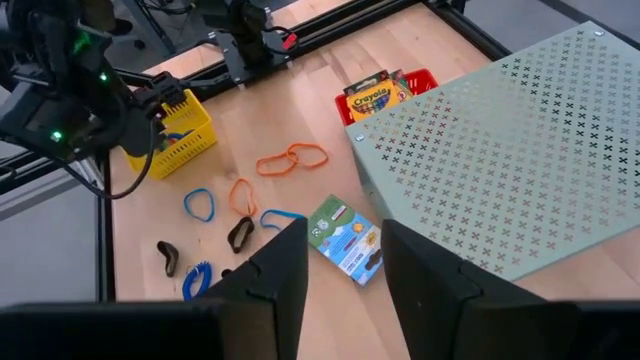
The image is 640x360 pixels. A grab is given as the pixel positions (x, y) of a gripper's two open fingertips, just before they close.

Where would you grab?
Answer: [[228, 230], [253, 238]]

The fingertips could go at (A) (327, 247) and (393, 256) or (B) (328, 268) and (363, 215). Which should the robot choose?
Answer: B

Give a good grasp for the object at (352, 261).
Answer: [[335, 275], [382, 229]]

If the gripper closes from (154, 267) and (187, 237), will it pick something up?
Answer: Yes

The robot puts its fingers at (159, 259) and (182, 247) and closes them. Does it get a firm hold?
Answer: Yes

